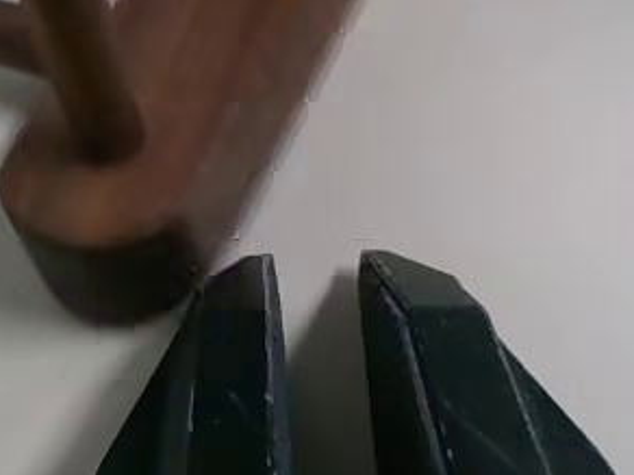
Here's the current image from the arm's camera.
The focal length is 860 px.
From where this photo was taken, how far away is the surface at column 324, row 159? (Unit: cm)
11.8 cm.
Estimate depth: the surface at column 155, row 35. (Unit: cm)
10.5 cm.
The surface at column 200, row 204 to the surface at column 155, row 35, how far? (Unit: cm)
2.4 cm.
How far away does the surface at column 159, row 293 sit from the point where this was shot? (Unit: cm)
10.0 cm.
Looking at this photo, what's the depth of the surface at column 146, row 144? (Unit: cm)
9.6 cm.
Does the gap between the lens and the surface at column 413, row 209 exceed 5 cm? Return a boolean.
True
